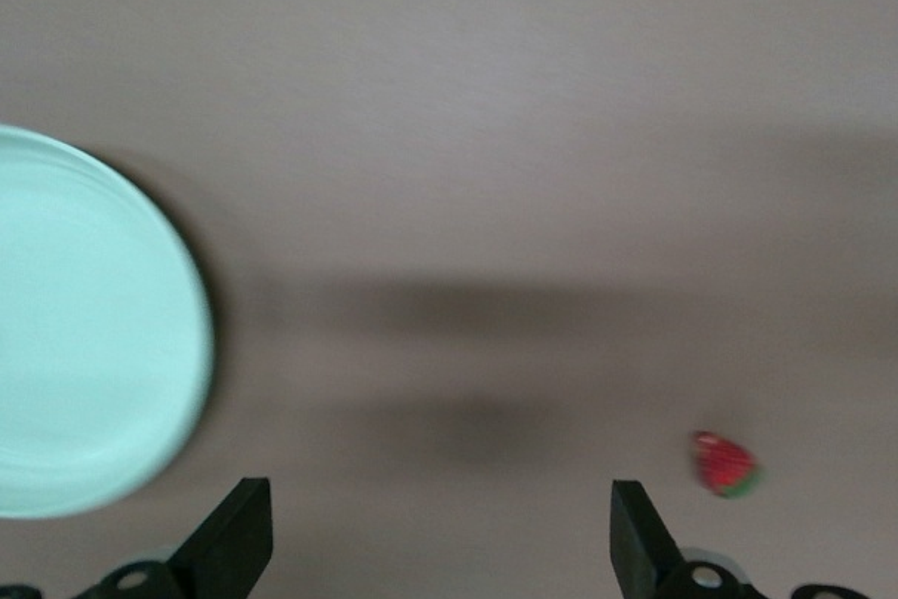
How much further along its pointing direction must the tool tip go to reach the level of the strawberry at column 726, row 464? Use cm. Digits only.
14.7
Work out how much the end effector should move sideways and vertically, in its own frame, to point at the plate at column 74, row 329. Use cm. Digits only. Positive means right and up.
-20.6, 2.1
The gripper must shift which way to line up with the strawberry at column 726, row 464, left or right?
right
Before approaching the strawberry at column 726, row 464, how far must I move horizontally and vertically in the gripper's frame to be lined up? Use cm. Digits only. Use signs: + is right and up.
14.7, -5.6
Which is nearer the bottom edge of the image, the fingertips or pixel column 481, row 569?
pixel column 481, row 569
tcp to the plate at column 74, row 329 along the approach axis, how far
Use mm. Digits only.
141
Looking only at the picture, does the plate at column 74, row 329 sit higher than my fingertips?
yes
